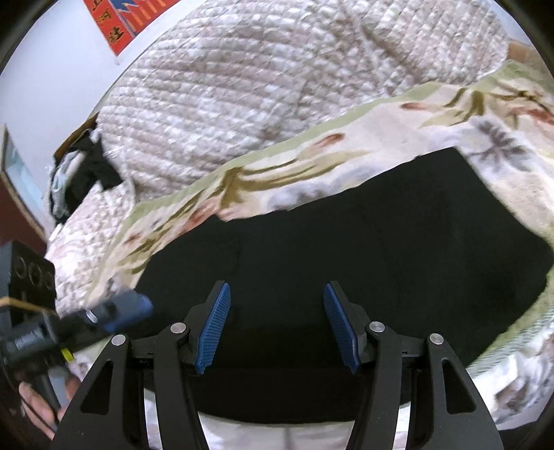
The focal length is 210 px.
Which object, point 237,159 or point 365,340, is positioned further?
point 237,159

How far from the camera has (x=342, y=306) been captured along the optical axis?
95 millimetres

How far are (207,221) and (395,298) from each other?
0.794ft

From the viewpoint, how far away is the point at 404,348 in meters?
0.065

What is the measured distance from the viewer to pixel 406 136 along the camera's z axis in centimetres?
23.4

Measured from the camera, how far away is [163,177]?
1.782ft

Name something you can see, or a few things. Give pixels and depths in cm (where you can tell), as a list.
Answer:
- black pants (346,242)
- floral sheet (311,162): 30.6 cm
- crumpled pale quilted blanket (260,76): 37.9 cm

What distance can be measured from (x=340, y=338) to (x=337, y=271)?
61mm

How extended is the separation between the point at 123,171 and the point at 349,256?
68.1 cm

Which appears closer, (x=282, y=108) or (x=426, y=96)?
(x=426, y=96)

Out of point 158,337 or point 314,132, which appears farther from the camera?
point 314,132

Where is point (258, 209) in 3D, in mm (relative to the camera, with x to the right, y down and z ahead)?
(-22, -29, 278)

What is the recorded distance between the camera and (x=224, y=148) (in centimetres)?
48.9

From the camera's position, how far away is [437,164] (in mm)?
141

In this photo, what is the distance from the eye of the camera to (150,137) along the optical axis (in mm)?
488

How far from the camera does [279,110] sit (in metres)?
0.418

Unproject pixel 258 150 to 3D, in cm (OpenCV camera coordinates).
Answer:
(-4.2, -19.7, 48.4)

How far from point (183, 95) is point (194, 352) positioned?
1.906 ft
